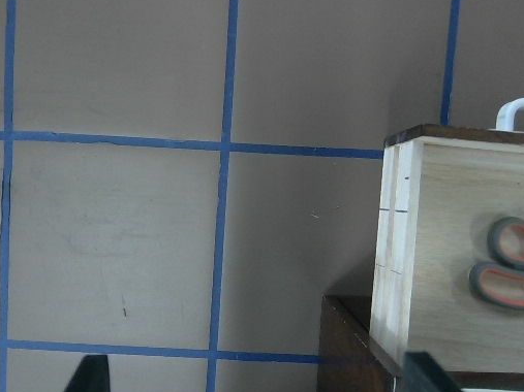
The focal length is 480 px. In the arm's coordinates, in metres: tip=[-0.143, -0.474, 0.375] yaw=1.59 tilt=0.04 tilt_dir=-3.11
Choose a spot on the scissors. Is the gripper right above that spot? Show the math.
Scissors: pixel (510, 283)
Spot straight below the gripper: (227, 220)
Error right in the picture ~ 0.245 m
Error up in the picture ~ -0.043 m
Picture right, in the arm's axes = (cos(yaw), sin(yaw)) = (cos(1.59), sin(1.59)) = (-0.019, 1.000)
Picture up, in the arm's axes = (-sin(yaw), cos(yaw)) = (-1.000, -0.019)
Move = error right * picture right + error up * picture up = 0.245 * (-0.019, 1.000) + (-0.043) * (-1.000, -0.019) = (0.038, 0.246) m
Target = tip + move = (-0.143, -0.474) + (0.038, 0.246) = (-0.105, -0.228) m
Distance to move = sqrt(0.038**2 + 0.246**2) = 0.249 m
Lined up (within 0.02 m)? 0.249 >= 0.02, so no
